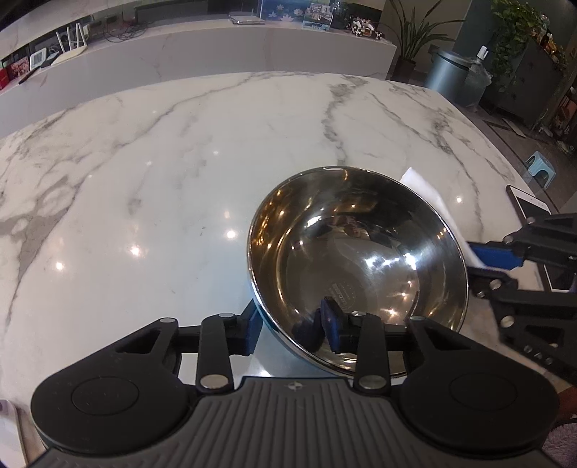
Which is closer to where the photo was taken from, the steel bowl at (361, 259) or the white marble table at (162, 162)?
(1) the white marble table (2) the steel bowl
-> 2
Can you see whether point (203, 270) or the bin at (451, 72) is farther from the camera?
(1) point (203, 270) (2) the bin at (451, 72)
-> 2
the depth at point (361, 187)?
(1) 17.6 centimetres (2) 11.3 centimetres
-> 1
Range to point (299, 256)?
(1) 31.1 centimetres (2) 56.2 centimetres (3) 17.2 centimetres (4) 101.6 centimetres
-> 3
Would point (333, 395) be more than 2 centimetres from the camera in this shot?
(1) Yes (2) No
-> 1
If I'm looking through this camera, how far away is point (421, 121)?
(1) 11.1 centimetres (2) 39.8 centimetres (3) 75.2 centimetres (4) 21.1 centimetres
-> 2
